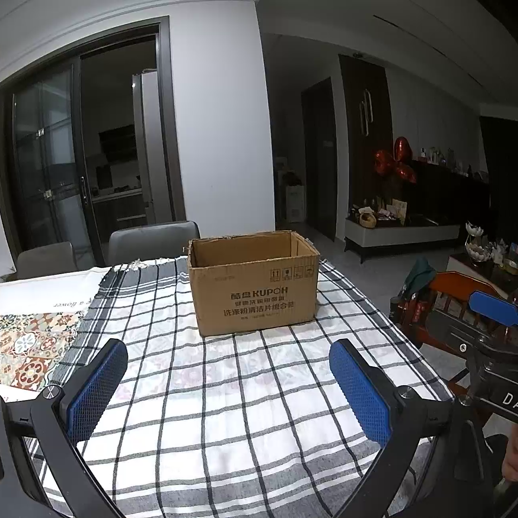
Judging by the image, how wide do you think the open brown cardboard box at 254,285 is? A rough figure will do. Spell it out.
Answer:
twenty-three centimetres
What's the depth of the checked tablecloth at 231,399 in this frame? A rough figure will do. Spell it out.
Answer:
thirty-three centimetres
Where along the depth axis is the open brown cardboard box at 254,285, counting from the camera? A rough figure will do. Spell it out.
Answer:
forty-two centimetres
